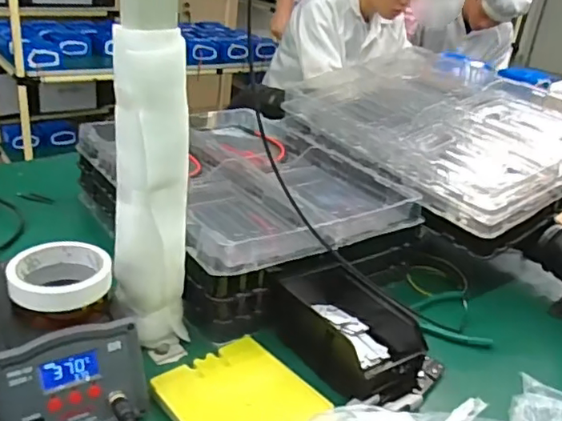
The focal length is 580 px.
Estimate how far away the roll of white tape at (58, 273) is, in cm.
56.3
